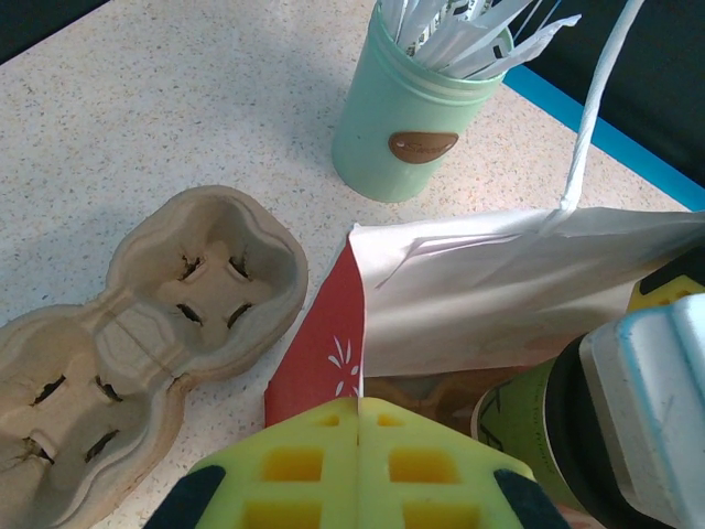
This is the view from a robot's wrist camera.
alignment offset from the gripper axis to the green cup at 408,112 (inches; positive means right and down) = (+1.4, -1.1)
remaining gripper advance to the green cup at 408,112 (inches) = 10.3
